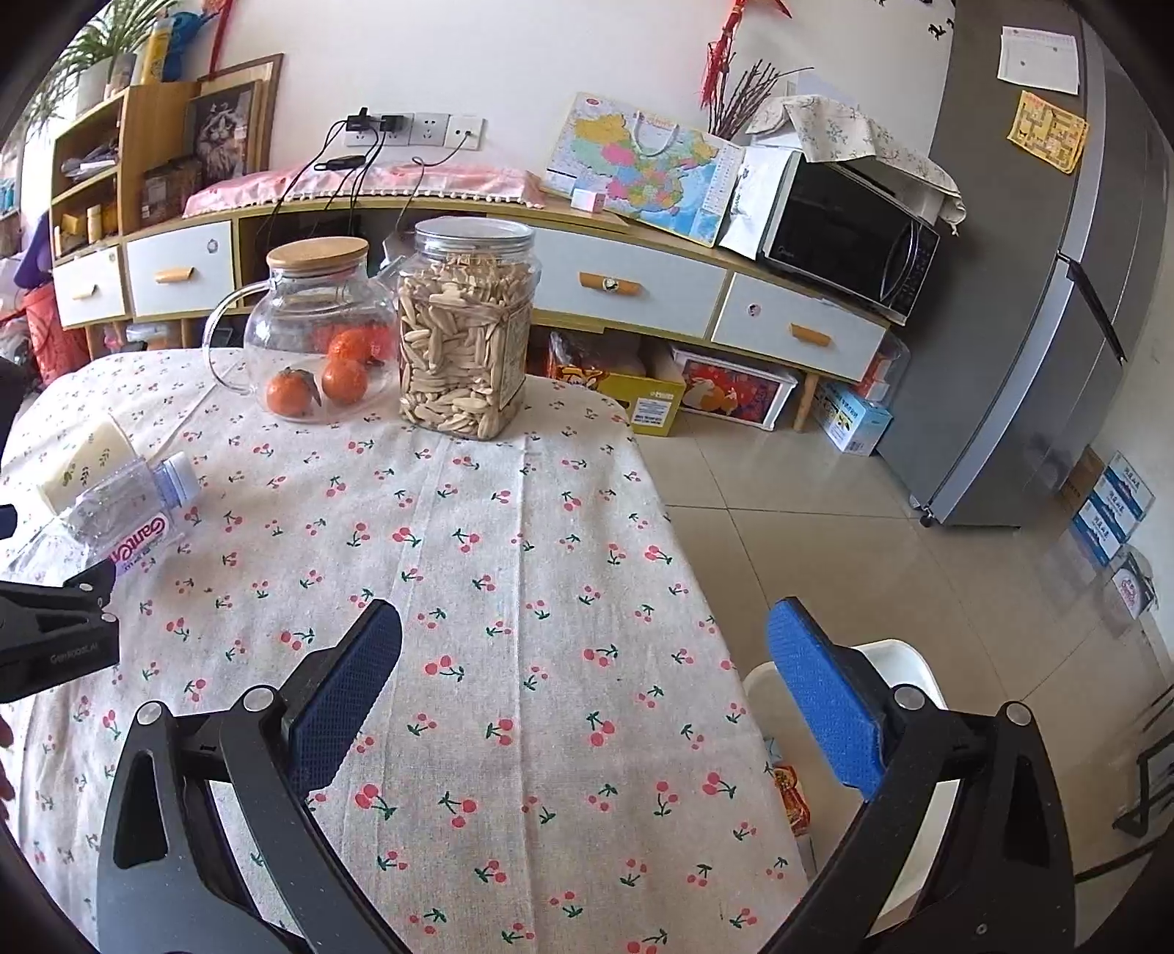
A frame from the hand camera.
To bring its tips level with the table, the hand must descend 9.9 centimeters.
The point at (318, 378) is 3.2 centimeters above the table.
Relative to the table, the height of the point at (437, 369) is 5.1 centimeters.
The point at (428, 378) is 4.2 centimeters above the table.
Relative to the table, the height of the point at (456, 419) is 1.5 centimeters.
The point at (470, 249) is 13.8 centimeters above the table.
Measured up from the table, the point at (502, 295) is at 10.8 centimeters.
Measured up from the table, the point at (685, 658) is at 0.0 centimeters.
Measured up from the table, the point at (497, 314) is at 9.9 centimeters.
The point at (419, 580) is 0.0 centimeters above the table.
